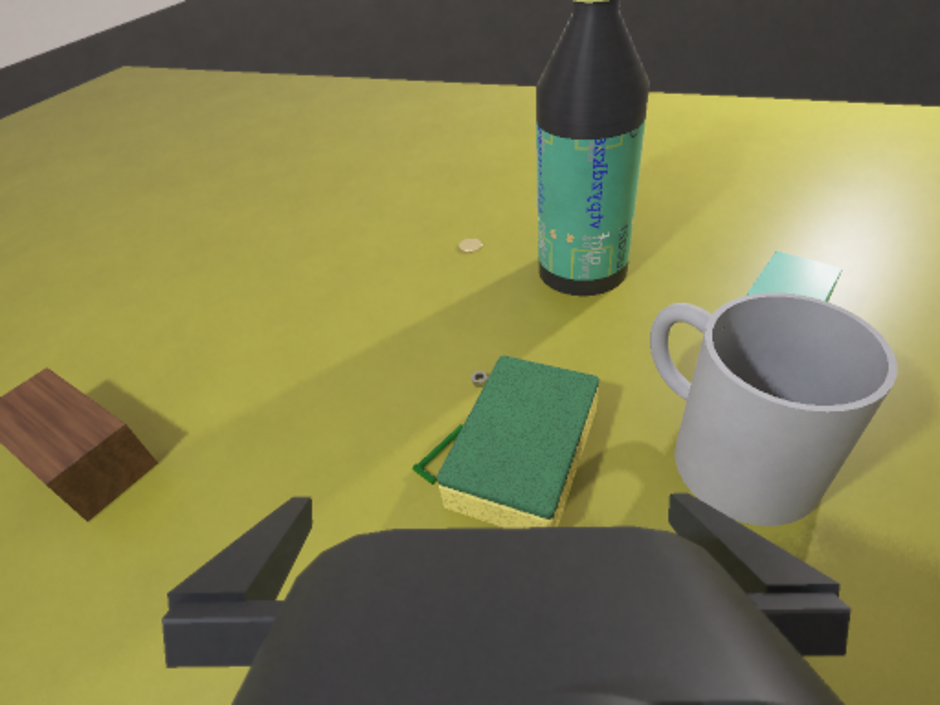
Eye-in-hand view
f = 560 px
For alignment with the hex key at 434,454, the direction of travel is left.
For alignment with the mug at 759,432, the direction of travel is right.
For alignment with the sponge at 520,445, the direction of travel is right.
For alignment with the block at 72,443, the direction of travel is left.
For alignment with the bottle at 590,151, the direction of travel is right.
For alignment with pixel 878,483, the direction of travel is right.
